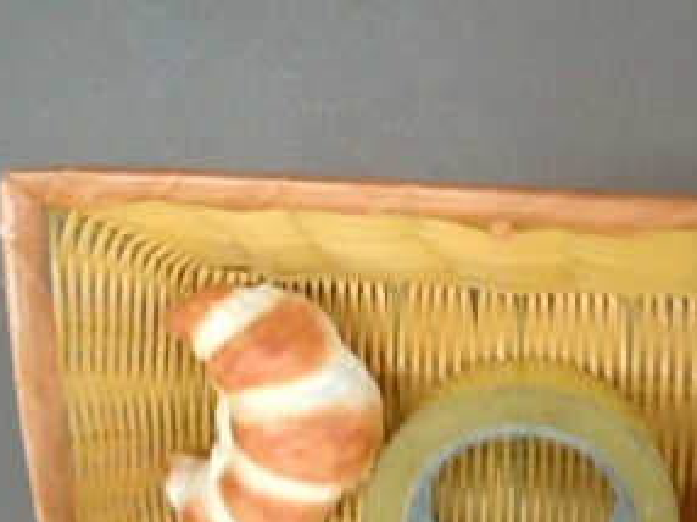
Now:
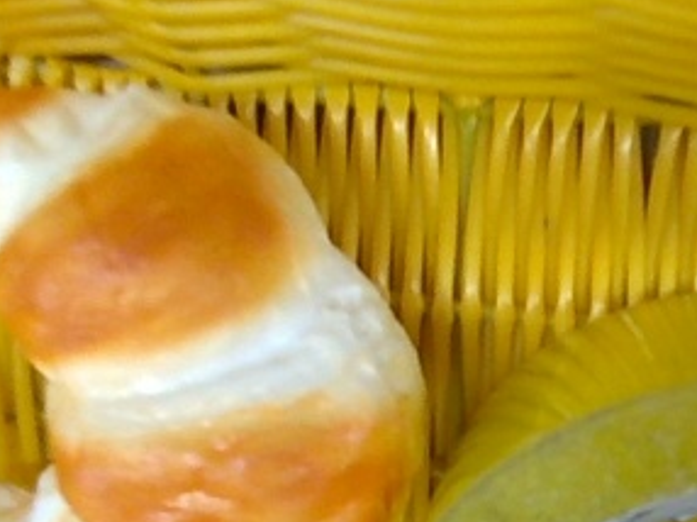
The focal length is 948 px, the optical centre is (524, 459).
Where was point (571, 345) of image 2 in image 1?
[444, 382]
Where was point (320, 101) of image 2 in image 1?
[334, 282]
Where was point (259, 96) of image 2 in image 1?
[307, 280]
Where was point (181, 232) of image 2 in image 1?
[289, 342]
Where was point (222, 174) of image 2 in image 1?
[303, 319]
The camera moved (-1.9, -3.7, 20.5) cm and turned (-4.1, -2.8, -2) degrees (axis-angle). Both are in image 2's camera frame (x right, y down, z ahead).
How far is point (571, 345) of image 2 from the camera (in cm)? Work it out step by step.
Same point in image 1: (444, 382)
Lens distortion: small
Without the rotation = (444, 382) rotated by (4.1, 2.8, 2) degrees = (494, 312)
Parallax in x = 494 - 571 = -77 px
Pixels from centre = 494 - 524 = -30 px
Depth = (focal length · move right - pixels from centre · move ahead) / parallax = (948 · (-1.9) - (-30) · 20.5) / (-77) = (-1801.2 - (-615)) / (-77) = -1186.2 / (-77) = 15.4 cm
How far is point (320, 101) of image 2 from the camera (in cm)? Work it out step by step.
Same point in image 1: (334, 282)
Lens distortion: small
Without the rotation = (334, 282) rotated by (4.1, 2.8, 2) degrees = (387, 207)
Parallax in y = 207 - 101 = 106 px
Pixels from centre = 207 - 459 = -252 px
Depth = (focal length · move down - pixels from centre · move ahead) / parallax = (948 · (-3.7) - (-252) · 20.5) / 106 = (-3507.6 - (-5166)) / 106 = 1658.4 / 106 = 15.6 cm
